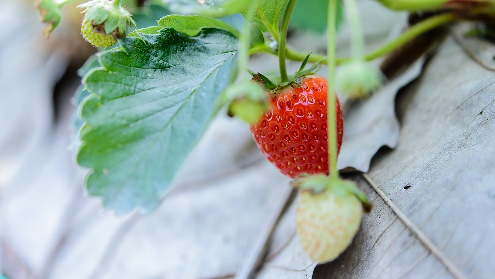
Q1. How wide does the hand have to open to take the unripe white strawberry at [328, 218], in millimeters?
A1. 16 mm

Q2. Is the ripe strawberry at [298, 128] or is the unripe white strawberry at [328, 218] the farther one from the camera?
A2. the ripe strawberry

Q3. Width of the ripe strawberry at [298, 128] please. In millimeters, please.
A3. 27 mm

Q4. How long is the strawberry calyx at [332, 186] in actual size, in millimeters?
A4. 22 mm

